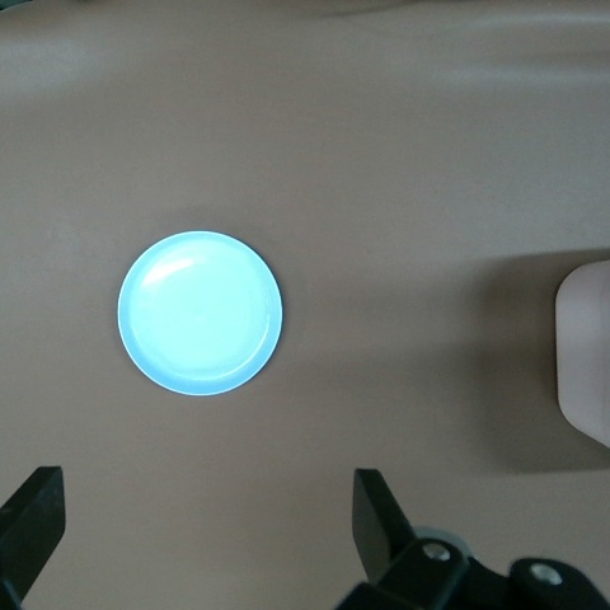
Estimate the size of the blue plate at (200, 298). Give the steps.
Real size ≈ 18.4 cm
Edges: (200, 231), (200, 394)
Apparent size = 394 - 231 = 163 px
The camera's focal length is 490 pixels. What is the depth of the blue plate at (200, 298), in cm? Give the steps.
Depth = focal length × real size / apparent size = 490 × 18.4 / 163 = 55.3 cm
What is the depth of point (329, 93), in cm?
55.1
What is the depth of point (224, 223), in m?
0.56
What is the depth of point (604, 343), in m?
0.46
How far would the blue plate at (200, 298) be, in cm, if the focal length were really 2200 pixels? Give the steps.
Depth = focal length × real size / apparent size = 2200 × 18.4 / 163 = 248.3 cm
